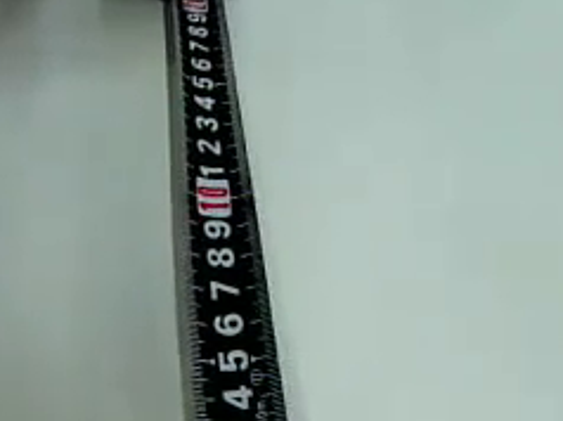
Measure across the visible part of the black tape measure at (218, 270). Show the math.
Actual size ≈ 2.2 cm
Edge pixels: (181, 276), (260, 265)
Apparent size = √((260 − 181)² + (276 − 265)²) = 80 px
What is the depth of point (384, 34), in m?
0.183
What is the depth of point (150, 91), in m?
0.174
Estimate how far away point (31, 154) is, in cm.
16.6
